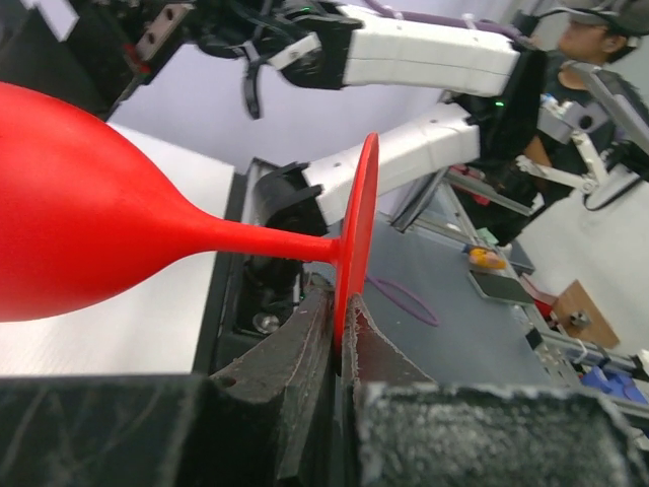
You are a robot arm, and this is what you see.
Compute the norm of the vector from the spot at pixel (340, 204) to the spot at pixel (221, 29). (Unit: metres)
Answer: 0.214
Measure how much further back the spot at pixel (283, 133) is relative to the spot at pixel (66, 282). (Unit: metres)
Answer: 0.637
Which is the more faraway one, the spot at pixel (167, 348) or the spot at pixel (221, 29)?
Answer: spot at pixel (167, 348)
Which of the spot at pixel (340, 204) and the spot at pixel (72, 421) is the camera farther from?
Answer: spot at pixel (340, 204)
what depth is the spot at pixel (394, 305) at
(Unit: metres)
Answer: 0.648
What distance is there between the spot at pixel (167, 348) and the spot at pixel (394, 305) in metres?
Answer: 0.334
